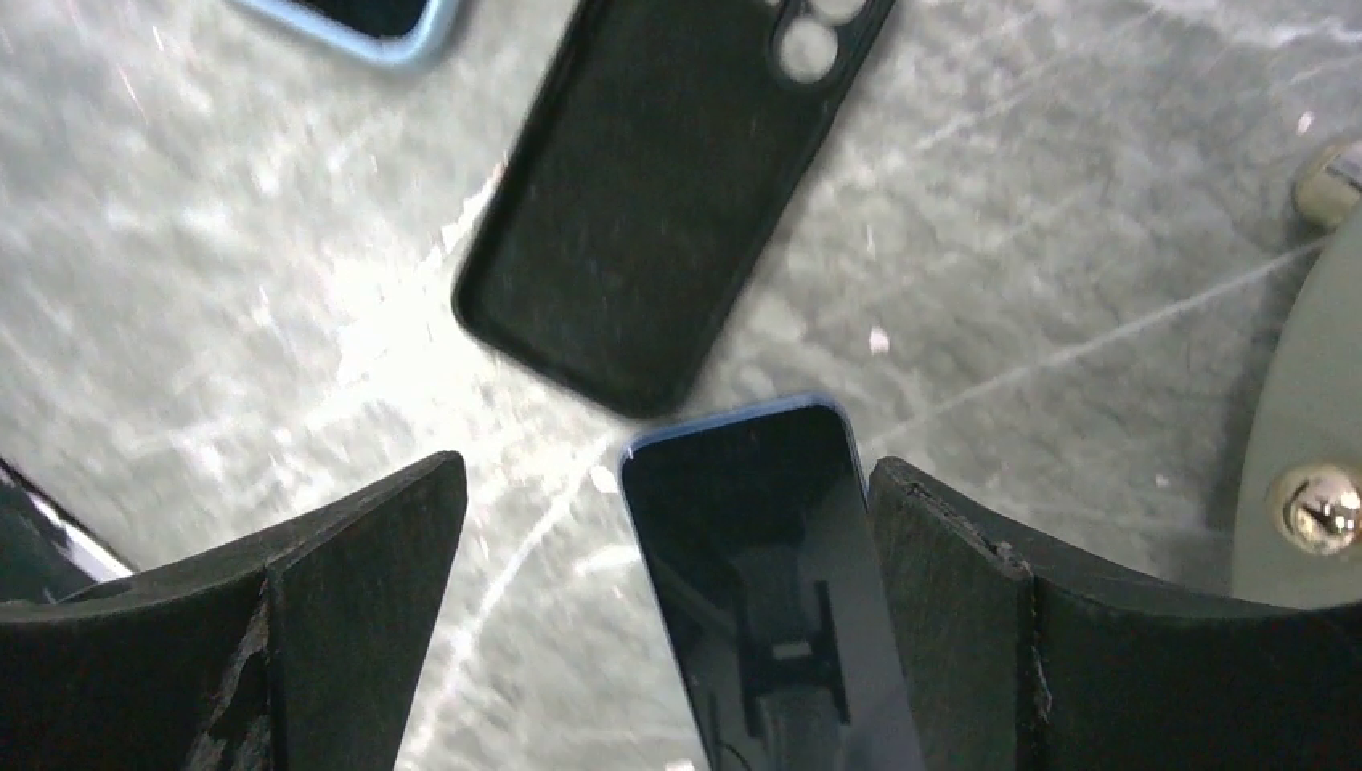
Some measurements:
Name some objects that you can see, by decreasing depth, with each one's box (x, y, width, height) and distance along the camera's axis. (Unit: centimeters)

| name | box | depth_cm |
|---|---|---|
| black smartphone | [0, 459, 132, 145] | 23.6 |
| black smartphone | [620, 397, 302, 374] | 21.5 |
| black phone case | [453, 0, 442, 418] | 20.1 |
| grey metal object | [1232, 212, 130, 397] | 16.8 |

